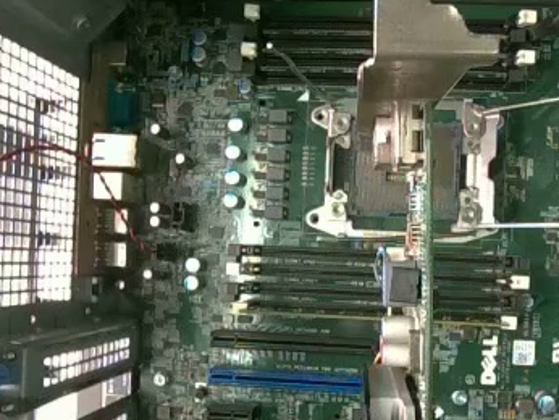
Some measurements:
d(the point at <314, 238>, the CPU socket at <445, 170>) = 7.9 cm
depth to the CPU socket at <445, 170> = 33.3 cm
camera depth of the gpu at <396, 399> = 14.1 cm
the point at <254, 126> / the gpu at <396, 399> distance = 23.7 cm
